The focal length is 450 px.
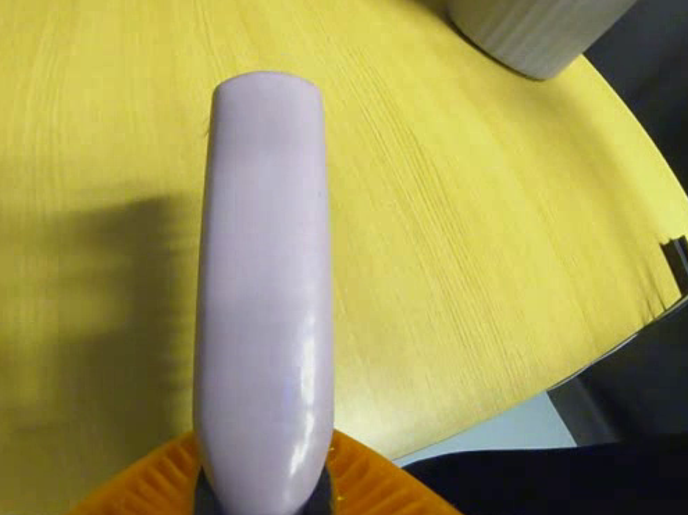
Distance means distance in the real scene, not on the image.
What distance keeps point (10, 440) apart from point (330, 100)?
12.75 inches

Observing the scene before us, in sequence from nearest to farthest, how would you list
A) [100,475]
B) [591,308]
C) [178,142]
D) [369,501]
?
[369,501] < [100,475] < [178,142] < [591,308]

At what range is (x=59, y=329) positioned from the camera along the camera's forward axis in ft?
0.588

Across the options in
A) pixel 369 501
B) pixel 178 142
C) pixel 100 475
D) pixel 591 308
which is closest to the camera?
pixel 369 501

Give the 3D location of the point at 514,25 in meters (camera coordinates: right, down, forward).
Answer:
(0.203, -0.279, 0.403)

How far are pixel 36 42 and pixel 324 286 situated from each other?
12.74 inches

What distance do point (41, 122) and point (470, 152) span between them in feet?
1.068

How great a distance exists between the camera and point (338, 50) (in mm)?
354

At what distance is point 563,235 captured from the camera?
1.173 ft

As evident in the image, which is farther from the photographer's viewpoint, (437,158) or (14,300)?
(437,158)

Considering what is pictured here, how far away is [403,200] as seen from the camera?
29.9 cm

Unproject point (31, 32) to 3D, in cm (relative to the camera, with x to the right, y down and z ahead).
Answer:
(-23.9, -20.4, 24.4)

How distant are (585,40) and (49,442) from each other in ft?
1.999

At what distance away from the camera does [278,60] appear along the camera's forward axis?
320mm

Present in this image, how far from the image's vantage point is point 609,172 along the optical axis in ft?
1.489

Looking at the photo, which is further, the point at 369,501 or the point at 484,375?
the point at 484,375

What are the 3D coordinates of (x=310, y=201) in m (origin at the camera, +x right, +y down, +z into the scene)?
(-0.009, -0.017, 0.122)

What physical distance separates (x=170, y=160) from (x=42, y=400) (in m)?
0.170

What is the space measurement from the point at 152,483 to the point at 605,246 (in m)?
0.423

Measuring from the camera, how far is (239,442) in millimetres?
97

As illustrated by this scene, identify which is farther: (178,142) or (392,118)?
(392,118)

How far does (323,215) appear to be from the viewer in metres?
0.124

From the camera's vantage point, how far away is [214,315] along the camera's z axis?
0.350 ft
